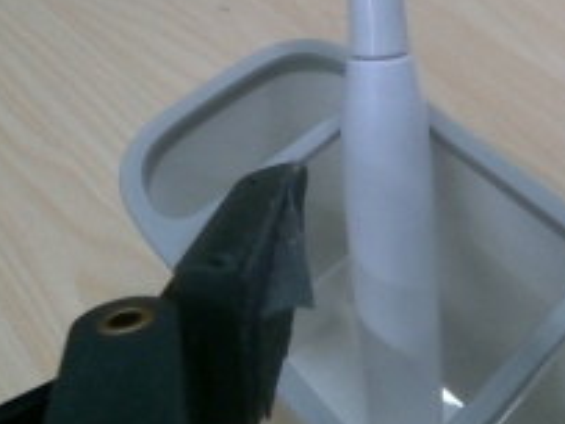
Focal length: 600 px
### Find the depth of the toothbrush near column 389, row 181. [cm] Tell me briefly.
Estimated at 14.8 centimetres.

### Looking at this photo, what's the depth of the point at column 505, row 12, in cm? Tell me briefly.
Looks like 31.7 centimetres.

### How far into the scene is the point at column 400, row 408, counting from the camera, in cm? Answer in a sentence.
I'd estimate 17.1 centimetres.

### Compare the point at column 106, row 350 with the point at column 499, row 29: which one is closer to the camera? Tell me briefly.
Going with the point at column 106, row 350.

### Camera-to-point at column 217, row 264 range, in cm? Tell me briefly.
Roughly 7.4 centimetres from the viewpoint.

